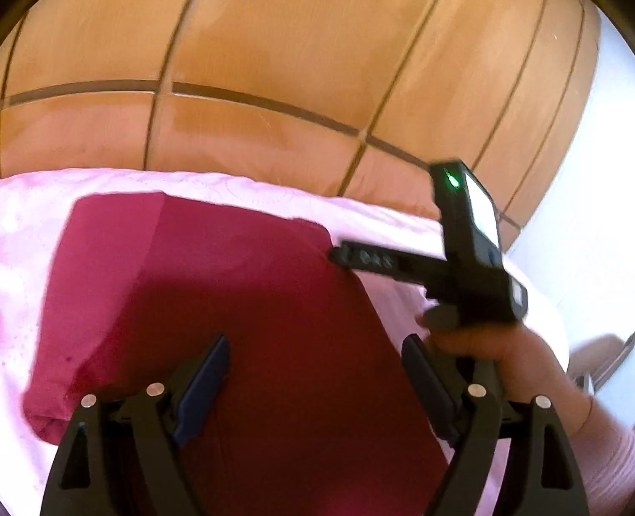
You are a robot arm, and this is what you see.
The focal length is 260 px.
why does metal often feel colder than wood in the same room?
metal conducts heat away from your skin faster than wood does.

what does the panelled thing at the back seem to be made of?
it looks like polished wood, or something finished to look like it.

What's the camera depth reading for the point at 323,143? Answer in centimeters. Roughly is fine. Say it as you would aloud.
forty-four centimetres

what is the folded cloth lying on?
it's lying on a pale pink, sheet-like surface.

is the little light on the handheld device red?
no, it's green

